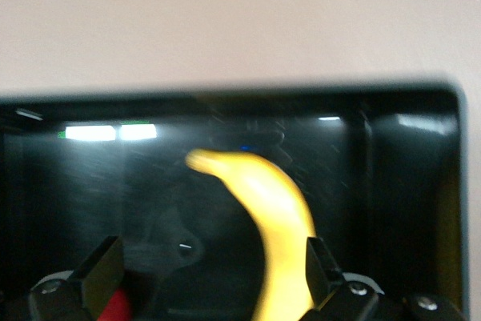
[INFO] gripper approach distance the apple at x=114, y=312 (mm): 53
[INFO] gripper approach distance the banana at x=275, y=222 (mm): 55
[INFO] EE-frame vertical error the apple at x=114, y=312 (mm): down: 70
[INFO] the apple at x=114, y=312 L/R of the jaws: left
